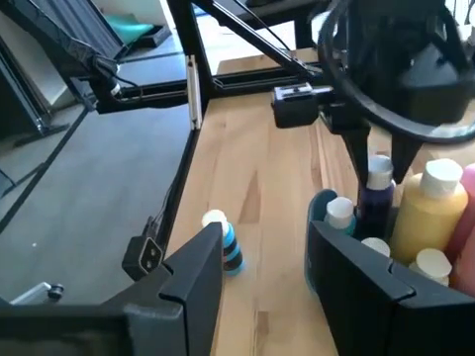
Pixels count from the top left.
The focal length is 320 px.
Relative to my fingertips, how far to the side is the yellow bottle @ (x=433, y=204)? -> 14.9 centimeters to the right
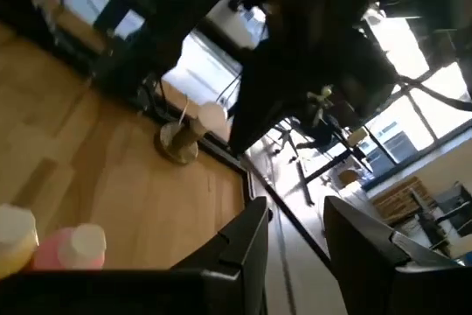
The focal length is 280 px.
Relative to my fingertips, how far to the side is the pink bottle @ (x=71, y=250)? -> 15.8 centimeters to the left
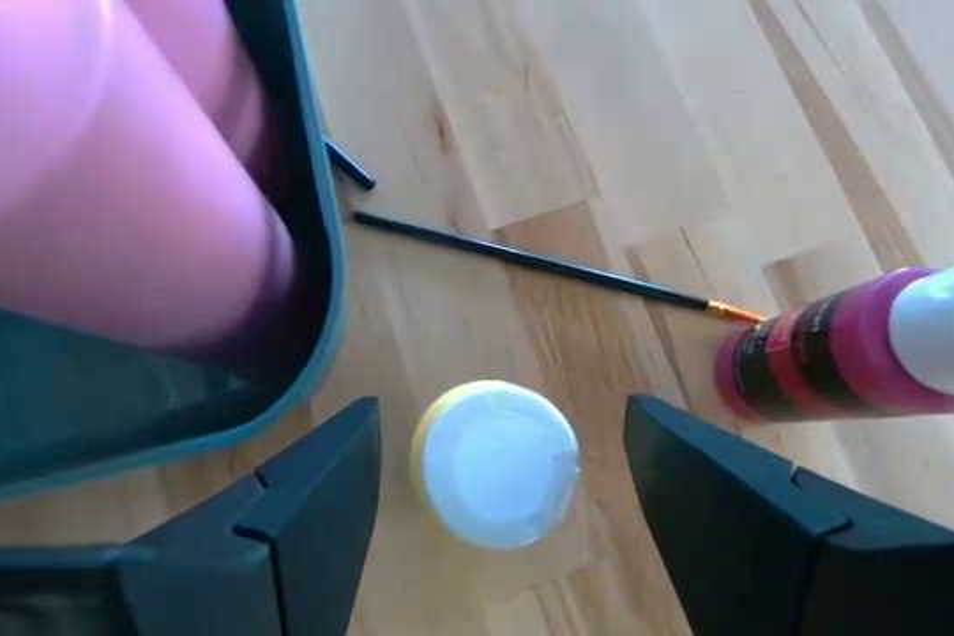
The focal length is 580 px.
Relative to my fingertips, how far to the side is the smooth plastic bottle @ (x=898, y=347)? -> 8.3 centimeters to the right
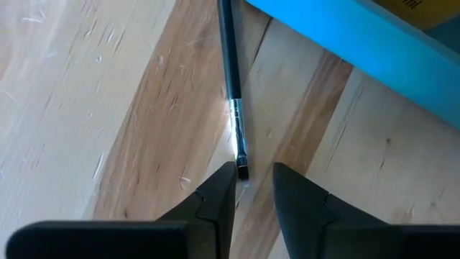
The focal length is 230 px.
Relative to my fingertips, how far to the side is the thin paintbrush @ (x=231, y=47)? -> 1.0 centimeters to the left
